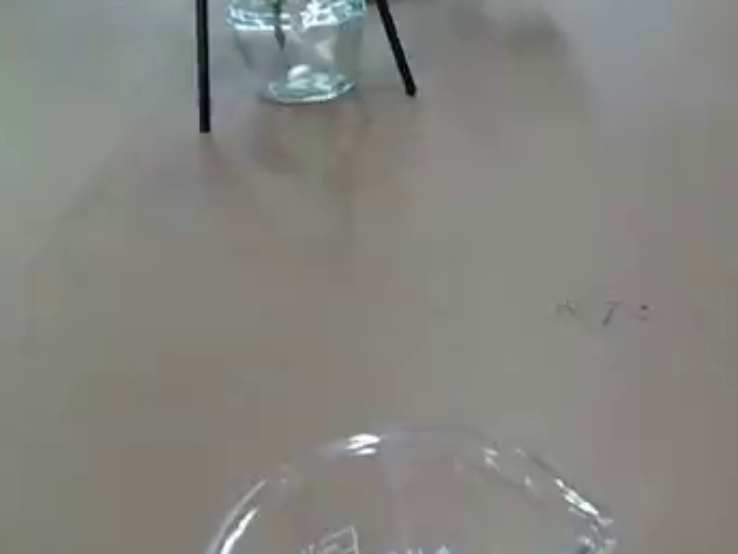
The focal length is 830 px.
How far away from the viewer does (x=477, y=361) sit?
272 mm

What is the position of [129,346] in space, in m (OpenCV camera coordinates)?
(-0.083, 0.025, 0.304)

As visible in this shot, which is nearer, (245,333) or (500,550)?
(500,550)

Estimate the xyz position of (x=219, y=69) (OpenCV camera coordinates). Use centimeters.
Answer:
(-9.3, -13.1, 54.8)

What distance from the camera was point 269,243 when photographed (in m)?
0.355

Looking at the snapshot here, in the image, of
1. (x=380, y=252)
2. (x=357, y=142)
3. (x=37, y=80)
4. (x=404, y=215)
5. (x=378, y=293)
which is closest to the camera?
(x=378, y=293)

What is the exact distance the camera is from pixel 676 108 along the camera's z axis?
42.5 centimetres

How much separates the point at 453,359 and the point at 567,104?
0.224 meters

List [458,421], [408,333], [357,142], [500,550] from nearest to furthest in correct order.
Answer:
[500,550], [458,421], [408,333], [357,142]

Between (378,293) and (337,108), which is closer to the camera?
(378,293)

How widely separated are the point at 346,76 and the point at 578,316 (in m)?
0.252

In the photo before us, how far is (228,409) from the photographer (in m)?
0.269

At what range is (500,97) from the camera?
0.464 m

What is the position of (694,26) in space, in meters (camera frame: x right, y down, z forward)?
(0.216, -0.166, 0.535)

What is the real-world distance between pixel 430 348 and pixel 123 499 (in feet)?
0.346

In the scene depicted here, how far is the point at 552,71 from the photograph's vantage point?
1.602 feet

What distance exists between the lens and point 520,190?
14.53 inches

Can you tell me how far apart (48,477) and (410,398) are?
0.358 feet

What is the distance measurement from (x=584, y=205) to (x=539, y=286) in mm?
66

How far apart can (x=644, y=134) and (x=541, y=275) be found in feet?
0.452

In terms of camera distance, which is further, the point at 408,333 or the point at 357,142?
the point at 357,142

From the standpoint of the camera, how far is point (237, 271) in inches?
13.29

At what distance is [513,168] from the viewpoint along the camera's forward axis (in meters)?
0.388
